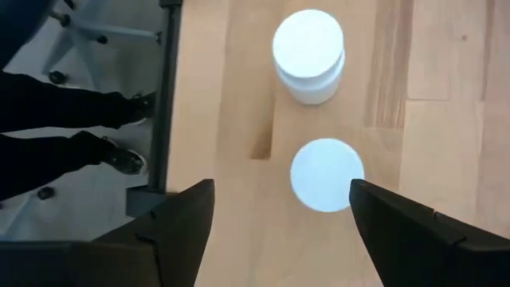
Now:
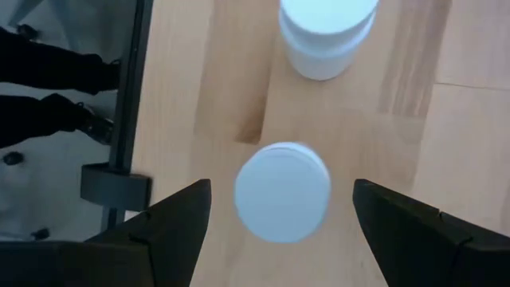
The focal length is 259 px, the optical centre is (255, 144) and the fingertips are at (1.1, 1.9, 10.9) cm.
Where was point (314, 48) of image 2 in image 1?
[304, 85]
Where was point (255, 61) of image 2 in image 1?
[261, 93]
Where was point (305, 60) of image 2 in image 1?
[300, 93]
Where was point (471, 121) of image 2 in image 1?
[440, 128]
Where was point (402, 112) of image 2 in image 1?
[384, 124]
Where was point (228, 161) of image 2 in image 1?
[245, 175]
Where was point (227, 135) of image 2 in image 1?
[242, 154]
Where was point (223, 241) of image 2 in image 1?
[244, 242]
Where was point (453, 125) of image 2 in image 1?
[426, 132]
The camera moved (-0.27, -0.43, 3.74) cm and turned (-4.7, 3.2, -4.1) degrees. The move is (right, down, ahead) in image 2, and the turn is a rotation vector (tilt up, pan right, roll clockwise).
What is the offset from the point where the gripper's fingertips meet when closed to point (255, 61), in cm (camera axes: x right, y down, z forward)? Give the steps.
In image 1: (261, 93)
Lens distortion: small
With the camera's turn undone = (261, 93) rotated by (4.7, -3.2, 4.1) degrees = (251, 71)
Disparity in y = 71 - 61 = 10 px
Pixels from centre = 71 - 144 = -73 px
Depth = (focal length * move down - pixels from centre * move ahead) / disparity = (259 * (-0.43) - (-73) * 3.74) / 10 = (-111.37 - (-273.02)) / 10 = 161.65 / 10 = 16.2 cm
Right of the camera = (x - centre x) * depth / focal length = (255 - 255) * 16.2 / 259 = 0.0 cm
Down from the camera = (y - centre y) * depth / focal length = (61 - 144) * 16.2 / 259 = -5.2 cm
From the fingertips = (right, down, depth) - fingertips = (0.0, -5.2, 16.2) - (1.1, 1.9, 10.9) = (-1.1, -7.1, 5.3) cm
Between the fingers? no
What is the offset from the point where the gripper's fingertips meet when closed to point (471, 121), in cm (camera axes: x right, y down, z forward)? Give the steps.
In image 1: (440, 128)
Lens distortion: small
With the camera's turn undone = (440, 128) rotated by (4.7, -3.2, 4.1) degrees = (421, 120)
Disparity in x = 421 - 471 = -50 px
Pixels from centre = 421 - 255 = 166 px
Depth = (focal length * move right - pixels from centre * move ahead) / disparity = (259 * (-0.27) - 166 * 3.74) / (-50) = (-69.93 - 620.84) / (-50) = -690.77 / (-50) = 13.8 cm
Right of the camera = (x - centre x) * depth / focal length = (471 - 255) * 13.8 / 259 = 11.5 cm
Down from the camera = (y - centre y) * depth / focal length = (121 - 144) * 13.8 / 259 = -1.2 cm
From the fingertips = (right, down, depth) - fingertips = (11.5, -1.2, 13.8) - (1.1, 1.9, 10.9) = (10.4, -3.1, 2.9) cm
Between the fingers? no
